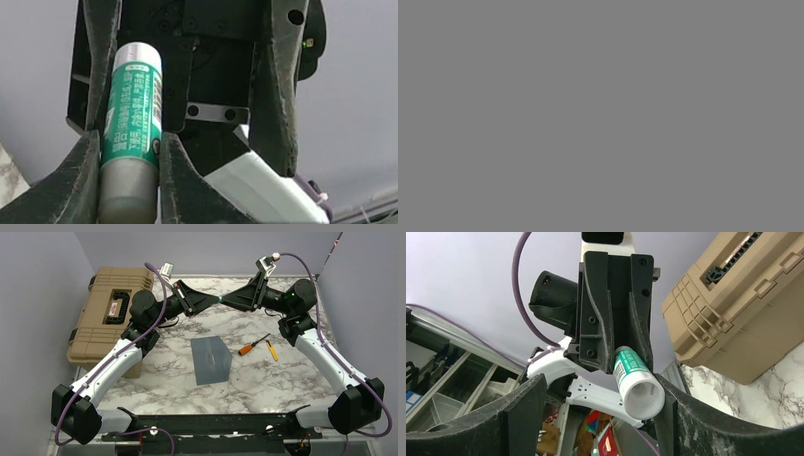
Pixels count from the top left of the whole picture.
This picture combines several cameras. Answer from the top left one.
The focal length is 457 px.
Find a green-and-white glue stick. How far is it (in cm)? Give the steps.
Location: (130, 132)
Opposite edges: (103, 140), (159, 145)
Apparent size = sqrt((159 - 103)**2 + (145 - 140)**2) = 56 px
True size ~ 1.8 cm
Depth = focal length * true size / apparent size = 457 * 1.8 / 56 = 14.7 cm
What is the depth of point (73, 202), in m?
0.089
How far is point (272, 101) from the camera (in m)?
0.179
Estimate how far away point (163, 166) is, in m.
0.113
